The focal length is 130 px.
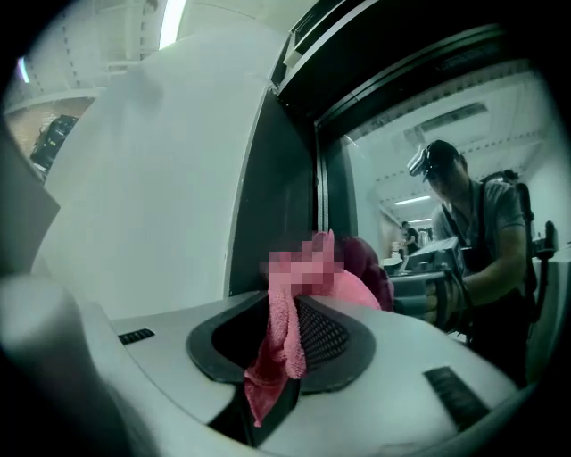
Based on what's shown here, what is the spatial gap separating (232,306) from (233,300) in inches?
0.44

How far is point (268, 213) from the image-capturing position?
0.143m

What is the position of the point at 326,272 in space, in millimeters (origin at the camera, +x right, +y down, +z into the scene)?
(35, 37, 105)

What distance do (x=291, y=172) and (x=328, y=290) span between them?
0.465 ft

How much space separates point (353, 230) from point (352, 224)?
0.011 m

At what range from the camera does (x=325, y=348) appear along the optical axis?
2.47 inches

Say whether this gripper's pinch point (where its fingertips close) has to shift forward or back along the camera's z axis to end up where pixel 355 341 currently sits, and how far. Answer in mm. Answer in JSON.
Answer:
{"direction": "back", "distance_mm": 65}

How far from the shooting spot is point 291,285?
0.342 ft

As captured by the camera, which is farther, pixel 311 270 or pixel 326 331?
pixel 311 270

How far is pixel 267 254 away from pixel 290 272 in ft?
0.120

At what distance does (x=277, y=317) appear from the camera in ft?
0.314

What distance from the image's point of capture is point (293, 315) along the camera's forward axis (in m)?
0.097

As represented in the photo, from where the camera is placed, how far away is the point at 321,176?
7.43 inches

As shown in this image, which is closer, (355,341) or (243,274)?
(355,341)

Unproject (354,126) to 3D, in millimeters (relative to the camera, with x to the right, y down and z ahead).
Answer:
(122, -175, 185)

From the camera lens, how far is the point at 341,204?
0.211m

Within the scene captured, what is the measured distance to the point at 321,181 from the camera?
18.7 cm

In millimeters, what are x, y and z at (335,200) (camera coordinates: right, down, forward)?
(82, -43, 202)

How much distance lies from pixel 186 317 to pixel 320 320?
0.075 meters

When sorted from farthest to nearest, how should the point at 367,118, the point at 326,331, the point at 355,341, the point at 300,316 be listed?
the point at 367,118
the point at 300,316
the point at 326,331
the point at 355,341

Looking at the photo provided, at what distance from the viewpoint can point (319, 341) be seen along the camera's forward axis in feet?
0.227

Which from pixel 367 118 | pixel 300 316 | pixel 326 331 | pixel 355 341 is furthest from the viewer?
pixel 367 118

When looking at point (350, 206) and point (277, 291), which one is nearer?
point (277, 291)

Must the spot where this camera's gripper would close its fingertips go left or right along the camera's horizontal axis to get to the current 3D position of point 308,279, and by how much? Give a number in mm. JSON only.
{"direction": "right", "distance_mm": 27}

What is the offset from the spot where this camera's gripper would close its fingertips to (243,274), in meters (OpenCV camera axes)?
(-0.031, -0.009, 0.014)

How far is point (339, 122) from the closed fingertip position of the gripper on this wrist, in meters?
0.265
